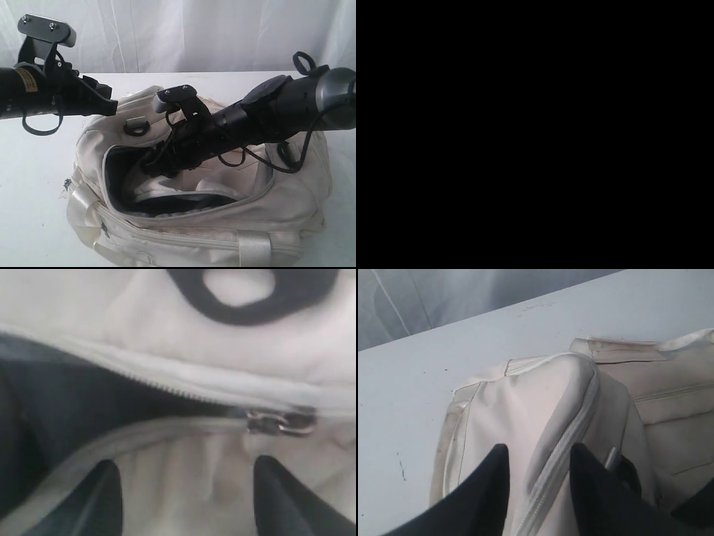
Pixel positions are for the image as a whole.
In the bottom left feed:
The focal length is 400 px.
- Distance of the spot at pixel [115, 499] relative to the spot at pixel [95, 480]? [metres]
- 0.011 m
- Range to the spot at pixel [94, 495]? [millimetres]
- 97 mm
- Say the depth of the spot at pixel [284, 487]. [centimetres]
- 9.6 cm
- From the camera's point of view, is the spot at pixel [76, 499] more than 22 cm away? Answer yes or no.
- no
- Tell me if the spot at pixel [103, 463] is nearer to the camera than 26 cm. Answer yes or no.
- yes
